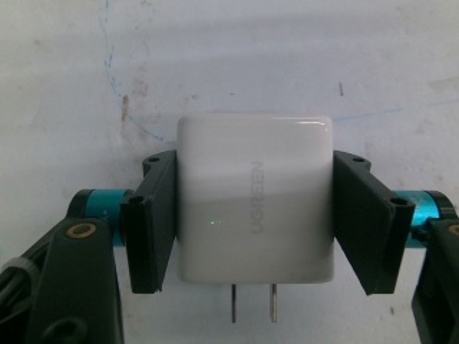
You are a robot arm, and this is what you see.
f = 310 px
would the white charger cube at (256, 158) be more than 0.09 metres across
no
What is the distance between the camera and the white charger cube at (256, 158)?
about 0.092 metres
